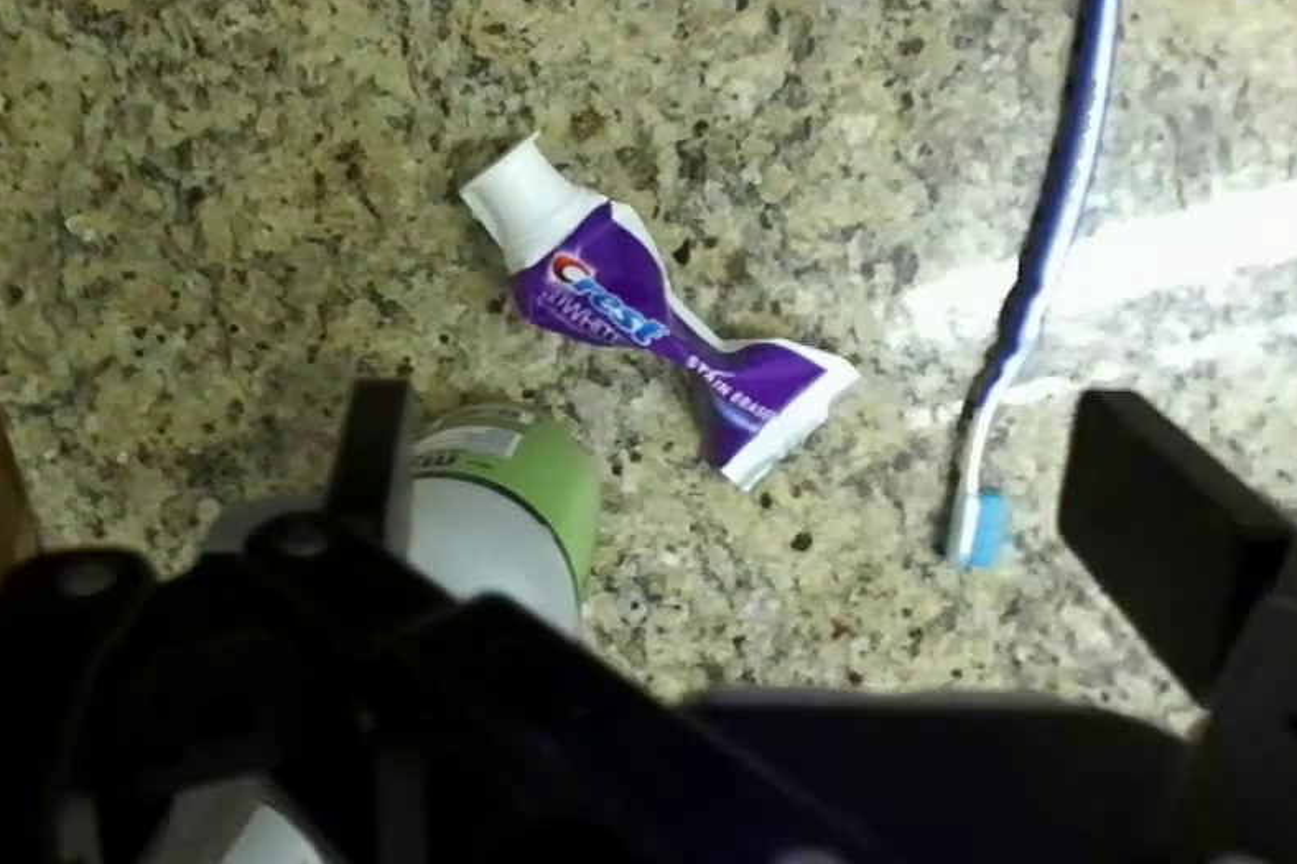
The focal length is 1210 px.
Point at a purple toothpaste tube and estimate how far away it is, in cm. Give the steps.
Location: (641, 303)
Edges: (478, 175), (808, 437)
Apparent span = sqrt((808 - 478)^2 + (437 - 175)^2) = 421 px
Physical span: about 12.6 cm
Depth = focal length * physical span / apparent span = 1210 * 12.6 / 421 = 36.2 cm
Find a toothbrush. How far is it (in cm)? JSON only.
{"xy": [1044, 254], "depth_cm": 35.9}
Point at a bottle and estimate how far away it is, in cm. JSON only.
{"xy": [550, 473], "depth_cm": 32.7}
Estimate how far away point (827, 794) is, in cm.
8.5
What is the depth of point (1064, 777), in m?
0.088
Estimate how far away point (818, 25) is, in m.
0.366
